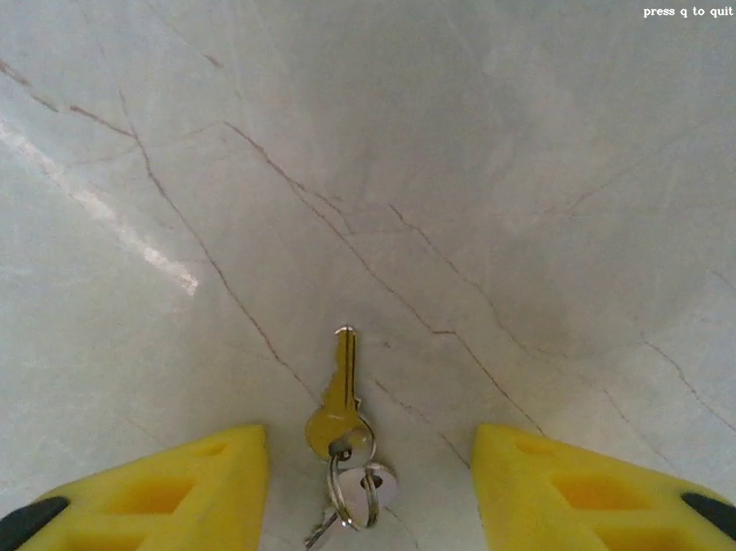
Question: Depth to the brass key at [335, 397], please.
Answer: about 3.4 in

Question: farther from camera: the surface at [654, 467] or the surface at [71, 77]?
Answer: the surface at [654, 467]

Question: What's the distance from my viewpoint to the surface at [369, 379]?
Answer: about 3.4 in

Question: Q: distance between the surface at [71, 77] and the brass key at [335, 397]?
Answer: about 2.7 in

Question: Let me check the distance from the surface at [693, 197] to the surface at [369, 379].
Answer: about 2.4 in

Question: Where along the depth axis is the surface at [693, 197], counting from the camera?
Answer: about 2.8 in

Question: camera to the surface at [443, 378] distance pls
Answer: about 3.4 in

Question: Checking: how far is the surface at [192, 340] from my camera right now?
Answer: about 3.3 in

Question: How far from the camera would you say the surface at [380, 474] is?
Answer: about 3.6 in

